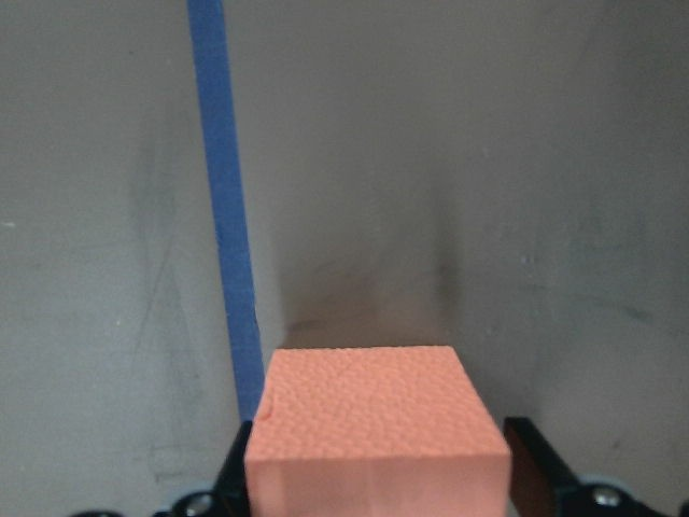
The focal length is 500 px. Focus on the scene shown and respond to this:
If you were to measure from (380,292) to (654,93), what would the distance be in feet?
0.335

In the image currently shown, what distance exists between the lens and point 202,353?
6.51 inches

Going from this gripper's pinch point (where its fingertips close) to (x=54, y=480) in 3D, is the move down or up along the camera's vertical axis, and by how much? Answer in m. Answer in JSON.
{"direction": "down", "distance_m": 0.020}

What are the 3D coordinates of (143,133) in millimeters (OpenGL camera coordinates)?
(-61, 38, -150)

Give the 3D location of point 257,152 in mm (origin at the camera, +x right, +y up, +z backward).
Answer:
(-27, 33, -152)

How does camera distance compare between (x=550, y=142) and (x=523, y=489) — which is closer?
(x=523, y=489)

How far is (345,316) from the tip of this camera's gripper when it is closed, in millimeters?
42

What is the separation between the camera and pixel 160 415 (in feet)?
0.558

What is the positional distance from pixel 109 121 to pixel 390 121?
0.276ft

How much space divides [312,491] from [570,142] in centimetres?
12.3

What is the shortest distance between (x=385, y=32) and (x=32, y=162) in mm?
113

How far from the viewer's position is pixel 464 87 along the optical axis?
5.84 inches

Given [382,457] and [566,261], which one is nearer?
[382,457]

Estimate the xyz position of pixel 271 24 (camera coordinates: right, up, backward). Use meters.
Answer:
(-0.021, 0.068, -0.144)

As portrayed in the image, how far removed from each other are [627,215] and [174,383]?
6.16 inches

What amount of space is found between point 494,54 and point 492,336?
8.8cm

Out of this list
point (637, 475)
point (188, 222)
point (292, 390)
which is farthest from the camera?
point (637, 475)

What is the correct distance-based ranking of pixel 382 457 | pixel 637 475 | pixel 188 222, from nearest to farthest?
pixel 382 457 → pixel 188 222 → pixel 637 475

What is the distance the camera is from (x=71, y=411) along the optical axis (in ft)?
0.556

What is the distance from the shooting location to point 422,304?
6.41 inches

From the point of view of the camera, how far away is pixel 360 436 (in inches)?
4.48

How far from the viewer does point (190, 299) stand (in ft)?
0.529

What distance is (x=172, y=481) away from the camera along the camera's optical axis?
6.91 inches

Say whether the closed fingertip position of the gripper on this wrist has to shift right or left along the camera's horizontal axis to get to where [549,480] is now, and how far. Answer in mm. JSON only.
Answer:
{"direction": "right", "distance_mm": 34}

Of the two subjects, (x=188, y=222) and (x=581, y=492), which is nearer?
(x=581, y=492)

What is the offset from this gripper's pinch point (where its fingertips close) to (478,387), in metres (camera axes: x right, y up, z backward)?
(0.033, 0.015, -0.009)

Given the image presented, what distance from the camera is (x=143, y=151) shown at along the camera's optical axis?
0.151 m
